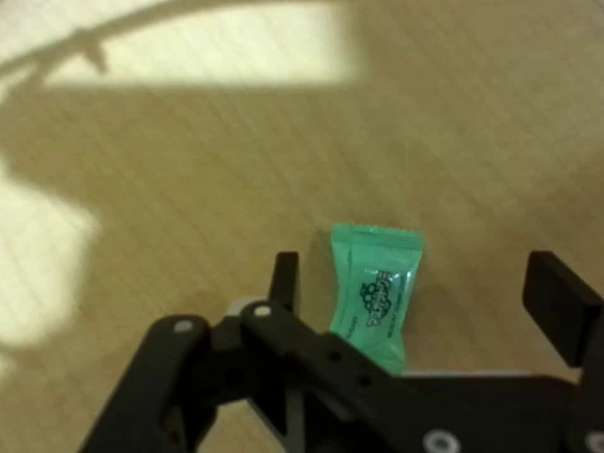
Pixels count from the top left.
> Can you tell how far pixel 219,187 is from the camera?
~7.7 inches
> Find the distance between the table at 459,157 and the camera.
~7.3 inches
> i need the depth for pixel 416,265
~7.0 inches
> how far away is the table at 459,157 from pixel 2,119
~7.6 inches
